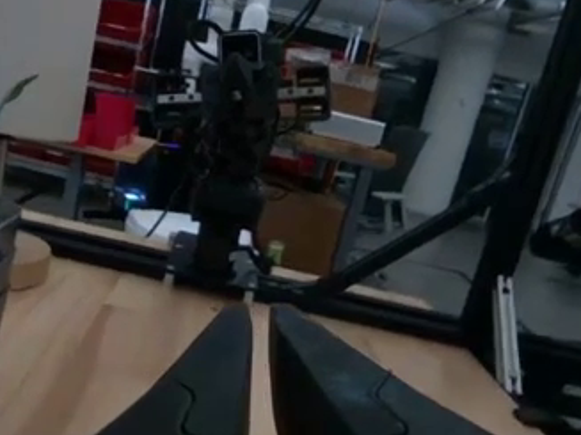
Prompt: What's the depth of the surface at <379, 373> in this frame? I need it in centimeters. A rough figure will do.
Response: approximately 8 cm

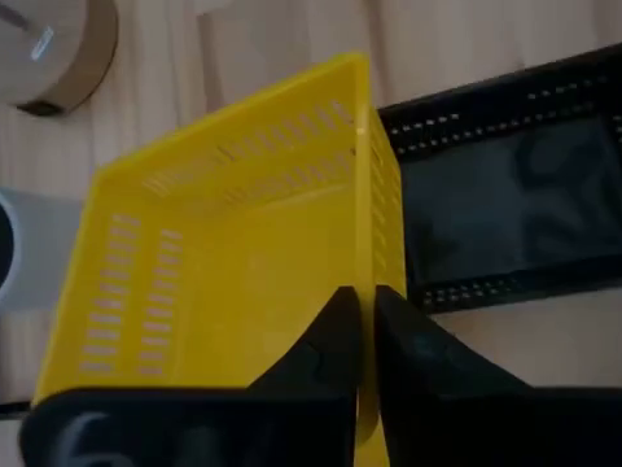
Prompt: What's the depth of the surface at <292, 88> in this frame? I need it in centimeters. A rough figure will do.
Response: approximately 15 cm

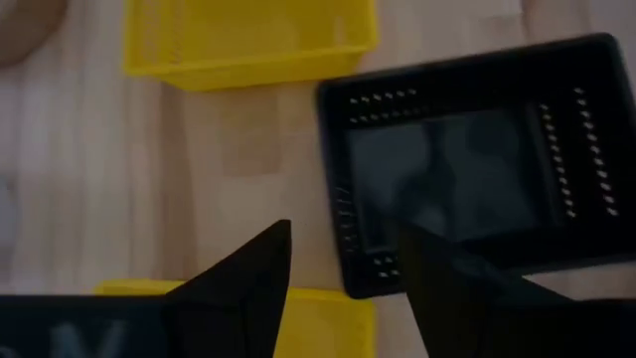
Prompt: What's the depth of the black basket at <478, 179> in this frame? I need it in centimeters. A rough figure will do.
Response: approximately 23 cm

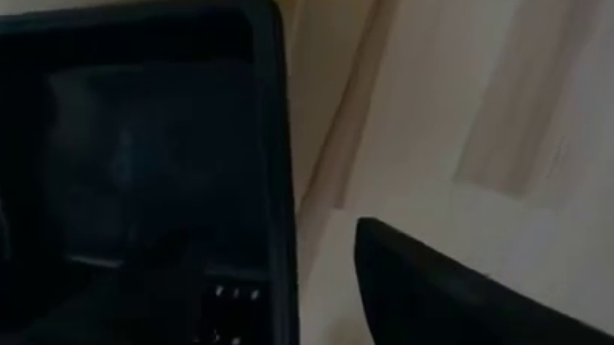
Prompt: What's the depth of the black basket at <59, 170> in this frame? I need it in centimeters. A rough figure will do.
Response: approximately 23 cm

